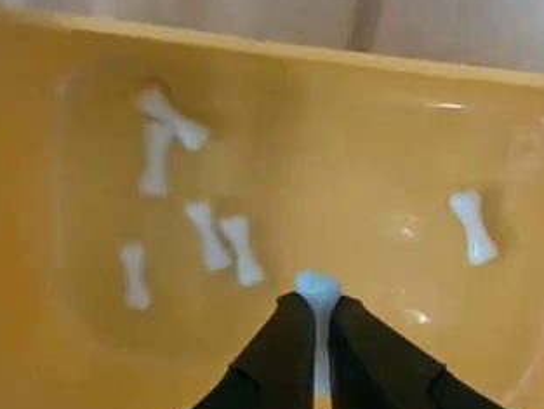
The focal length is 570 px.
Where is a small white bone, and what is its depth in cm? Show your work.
Pixel: (464, 201)
Edges: (461, 191), (486, 262)
Size in pixels = sqrt((486 - 461)^2 + (262 - 191)^2) = 75 px
Real size: about 2.5 cm
Distance = focal length * real size / size in pixels = 570 * 2.5 / 75 = 19.0 cm
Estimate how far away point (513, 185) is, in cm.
17.2
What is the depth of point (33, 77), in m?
0.168
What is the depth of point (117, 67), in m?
0.174
